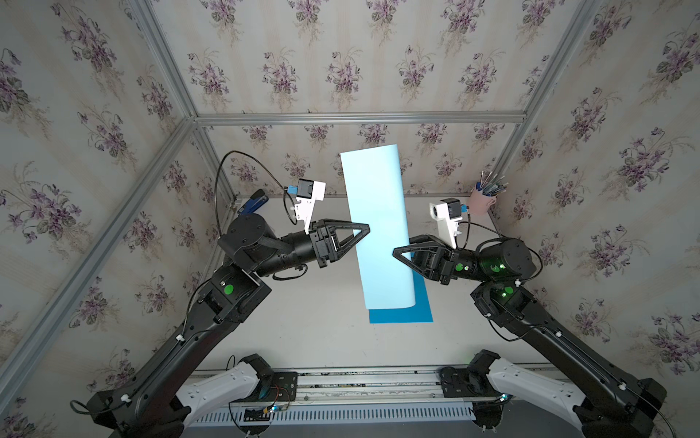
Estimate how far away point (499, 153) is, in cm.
110.7
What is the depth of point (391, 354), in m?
0.803
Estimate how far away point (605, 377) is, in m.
0.407
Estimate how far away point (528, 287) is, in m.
0.996
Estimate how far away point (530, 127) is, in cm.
98.4
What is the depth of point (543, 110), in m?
0.926
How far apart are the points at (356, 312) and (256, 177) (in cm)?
72.6
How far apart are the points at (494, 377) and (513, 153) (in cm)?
84.2
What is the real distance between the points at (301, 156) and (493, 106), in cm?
75.5
